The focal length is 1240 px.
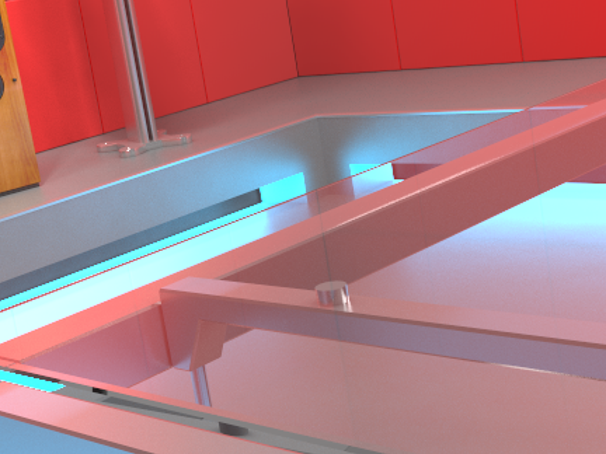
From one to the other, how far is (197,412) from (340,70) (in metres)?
4.48

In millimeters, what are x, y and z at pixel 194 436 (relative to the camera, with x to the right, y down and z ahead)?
(-28, 54, 323)

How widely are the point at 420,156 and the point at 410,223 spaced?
0.12m

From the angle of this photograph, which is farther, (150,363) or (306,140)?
(306,140)

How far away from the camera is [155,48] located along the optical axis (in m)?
4.33

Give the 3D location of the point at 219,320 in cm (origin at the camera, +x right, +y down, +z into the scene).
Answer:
(-2, 3, 37)

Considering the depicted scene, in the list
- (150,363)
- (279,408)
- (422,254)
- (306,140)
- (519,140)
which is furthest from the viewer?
(306,140)

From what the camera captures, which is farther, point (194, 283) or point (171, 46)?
point (171, 46)

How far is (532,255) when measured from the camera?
1.27 ft

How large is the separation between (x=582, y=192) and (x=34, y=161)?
9.80 ft

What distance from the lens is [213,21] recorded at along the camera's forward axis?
454 centimetres

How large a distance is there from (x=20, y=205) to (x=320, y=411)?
2.91 metres

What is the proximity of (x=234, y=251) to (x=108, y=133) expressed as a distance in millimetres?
3787

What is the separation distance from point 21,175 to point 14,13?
0.82 m

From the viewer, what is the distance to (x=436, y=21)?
14.4ft

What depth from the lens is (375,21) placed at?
15.0 ft

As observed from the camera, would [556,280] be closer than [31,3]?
Yes

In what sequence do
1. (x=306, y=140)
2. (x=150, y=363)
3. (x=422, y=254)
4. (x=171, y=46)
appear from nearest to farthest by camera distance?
1. (x=150, y=363)
2. (x=422, y=254)
3. (x=306, y=140)
4. (x=171, y=46)

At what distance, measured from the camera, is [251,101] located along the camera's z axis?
4.38 metres

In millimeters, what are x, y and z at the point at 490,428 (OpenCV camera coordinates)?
(38, 42, 266)

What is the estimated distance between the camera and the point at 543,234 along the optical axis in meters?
0.41

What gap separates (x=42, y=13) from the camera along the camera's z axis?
13.0 ft

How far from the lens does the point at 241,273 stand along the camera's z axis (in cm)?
42
